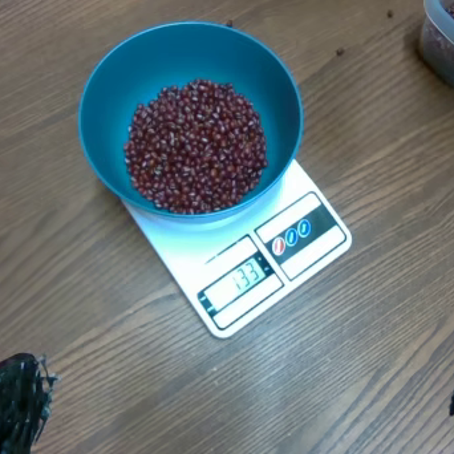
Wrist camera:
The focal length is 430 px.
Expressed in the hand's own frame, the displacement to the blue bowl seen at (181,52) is 6.3 cm to the left, 4.5 cm up and 32.4 cm forward.
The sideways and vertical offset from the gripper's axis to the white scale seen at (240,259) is 1.2 cm to the left and 11.8 cm down.
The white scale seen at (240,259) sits 28.0 cm from the gripper's fingertips.
